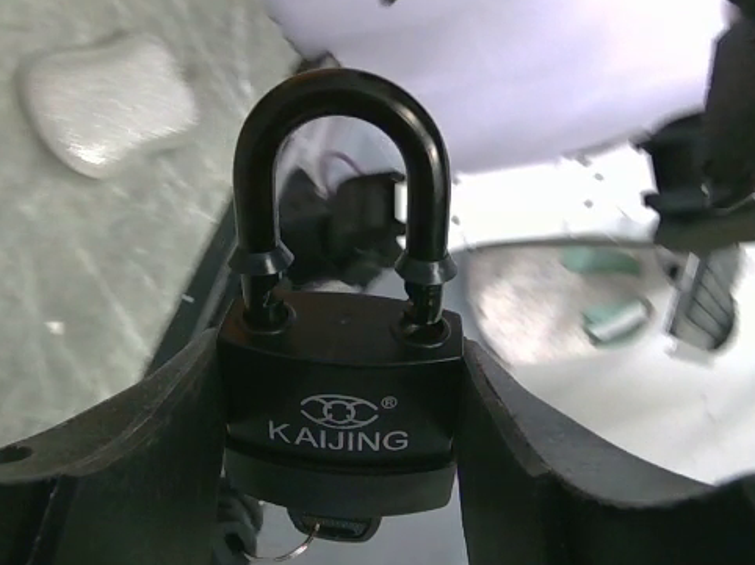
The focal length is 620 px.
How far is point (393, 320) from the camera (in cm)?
13.7
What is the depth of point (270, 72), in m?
0.651
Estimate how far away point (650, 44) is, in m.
0.665
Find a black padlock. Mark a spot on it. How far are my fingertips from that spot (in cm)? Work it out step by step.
Where the fingertips would meet: pixel (349, 350), depth ≈ 14.9 cm
Black padlock: pixel (342, 382), depth ≈ 12.5 cm
Forward = object depth − fingertip depth = 12.5 − 14.9 = -2.4 cm
Right of the fingertips ≈ -0.1 cm
Down from the fingertips ≈ 0.4 cm
Total distance = √(forward² + right² + down²) = √((-2.4)² + (-0.1)² + 0.4²) = 2.4 cm
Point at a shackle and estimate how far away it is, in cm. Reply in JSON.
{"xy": [335, 93], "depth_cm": 10.7}
